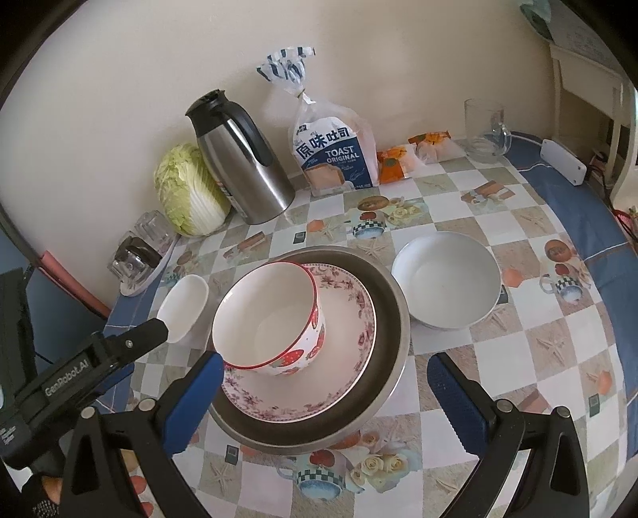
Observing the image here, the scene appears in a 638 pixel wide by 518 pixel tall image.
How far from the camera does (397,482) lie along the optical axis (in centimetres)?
16.7

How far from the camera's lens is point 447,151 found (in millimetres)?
379

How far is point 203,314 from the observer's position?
30.5 cm

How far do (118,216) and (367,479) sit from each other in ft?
3.261

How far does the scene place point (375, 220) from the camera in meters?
0.367

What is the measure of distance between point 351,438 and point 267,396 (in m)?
0.096

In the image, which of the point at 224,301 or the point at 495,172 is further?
the point at 495,172

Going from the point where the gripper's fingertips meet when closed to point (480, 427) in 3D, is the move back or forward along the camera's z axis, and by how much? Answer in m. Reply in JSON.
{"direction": "back", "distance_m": 0.073}

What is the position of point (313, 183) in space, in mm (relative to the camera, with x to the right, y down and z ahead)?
(-19, -179, 425)

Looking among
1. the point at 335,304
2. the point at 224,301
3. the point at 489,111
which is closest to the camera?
the point at 224,301

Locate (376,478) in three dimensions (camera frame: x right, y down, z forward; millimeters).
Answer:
(51, 192, 177)

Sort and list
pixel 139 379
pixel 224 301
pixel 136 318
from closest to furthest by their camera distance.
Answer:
1. pixel 224 301
2. pixel 139 379
3. pixel 136 318

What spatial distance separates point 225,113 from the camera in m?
0.288

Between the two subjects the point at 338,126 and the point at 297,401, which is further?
the point at 338,126

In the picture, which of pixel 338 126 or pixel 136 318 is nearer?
pixel 338 126

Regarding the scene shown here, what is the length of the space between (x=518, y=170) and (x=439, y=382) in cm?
47.4

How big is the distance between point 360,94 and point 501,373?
1.734ft

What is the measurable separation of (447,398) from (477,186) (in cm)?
38.9

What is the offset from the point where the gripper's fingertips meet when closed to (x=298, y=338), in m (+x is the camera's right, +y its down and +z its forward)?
(-0.020, 0.007, 0.049)

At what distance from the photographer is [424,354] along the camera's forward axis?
234 millimetres

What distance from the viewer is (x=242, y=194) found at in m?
0.421

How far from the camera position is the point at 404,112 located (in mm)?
414

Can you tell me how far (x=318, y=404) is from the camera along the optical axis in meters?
0.191

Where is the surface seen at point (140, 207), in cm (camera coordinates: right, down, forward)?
(-59.2, -23.9, 60.4)

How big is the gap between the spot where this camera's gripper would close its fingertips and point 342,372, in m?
0.096

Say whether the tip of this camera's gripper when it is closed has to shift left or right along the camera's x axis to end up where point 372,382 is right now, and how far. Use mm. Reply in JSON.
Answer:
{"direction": "right", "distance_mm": 37}

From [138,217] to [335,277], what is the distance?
76.7 cm
